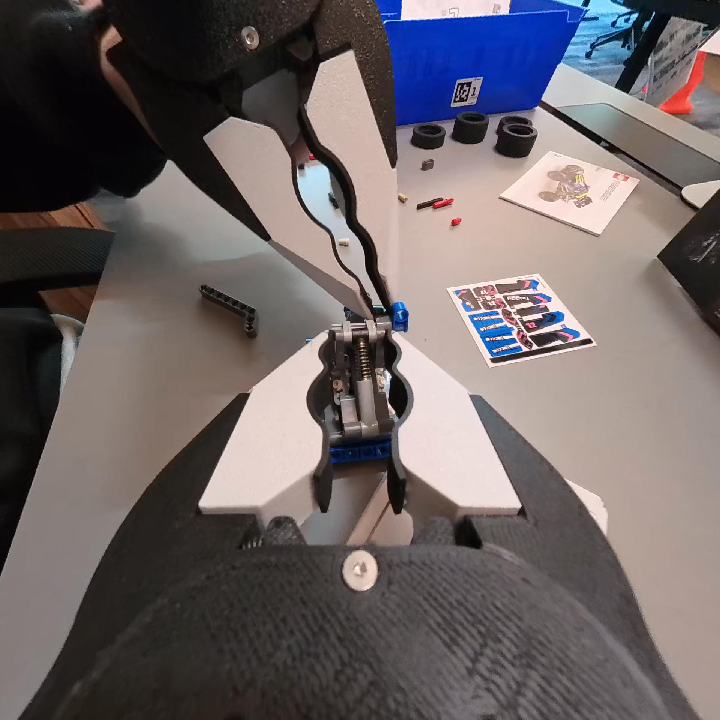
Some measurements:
- If you measured from the camera, would the point at (x=242, y=69) or the point at (x=78, y=359) be closer?
- the point at (x=242, y=69)
- How far do you reckon the spring at (x=363, y=358) is from the suspension assembly at (x=360, y=390)?
- 1.5cm
- what is the distance from camera to the point at (x=624, y=229) minus the distance to the spring at (x=363, y=358)
- 15.1cm
- camera to the point at (x=317, y=149) longer than camera to the point at (x=601, y=653)? Return a boolean.
- true
- Please tell me the depth of the suspension assembly at (x=360, y=390) as seen from the camera.
- 14.3cm
- Estimate depth: the point at (x=48, y=90).
- 16.6cm
- What's the depth of the point at (x=142, y=549) in this frame?
- 5.6cm
- How much is the distance from the point at (x=624, y=229) to the point at (x=242, y=69)?
- 35.7cm
